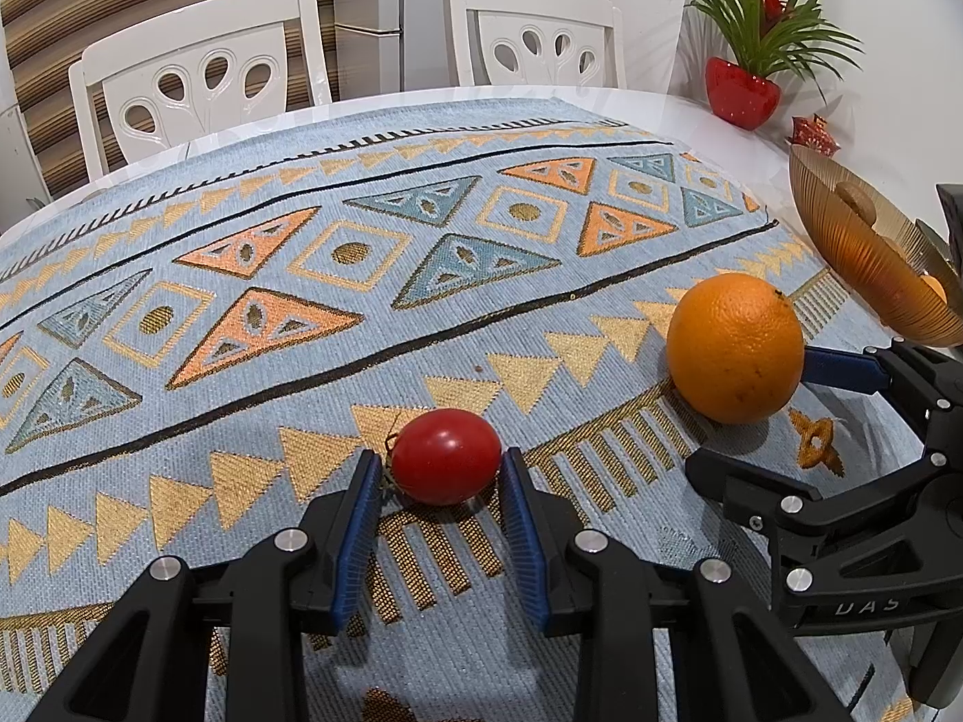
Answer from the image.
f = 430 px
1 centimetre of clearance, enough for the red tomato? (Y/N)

N

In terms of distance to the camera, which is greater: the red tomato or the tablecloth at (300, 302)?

tablecloth

